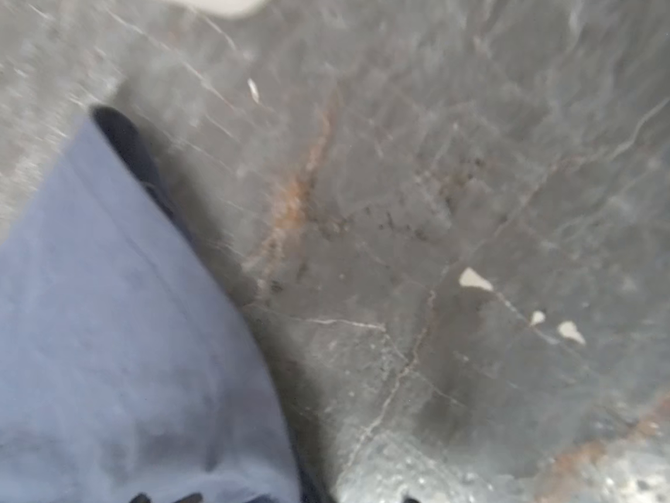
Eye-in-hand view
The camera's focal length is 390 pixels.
Question: Let me check the distance from the spot at column 403, row 260 to the spot at column 69, row 2. I need it in inches. Round it. Digits only.
Answer: 6

Question: Let me check the distance from the spot at column 397, row 286 to the spot at column 186, row 218. I need it in inches. Round it. Digits only.
Answer: 3

Question: Let me check the distance from the spot at column 102, row 199 to the spot at column 608, row 82. I need it in inches. Round it. Digits only.
Answer: 6

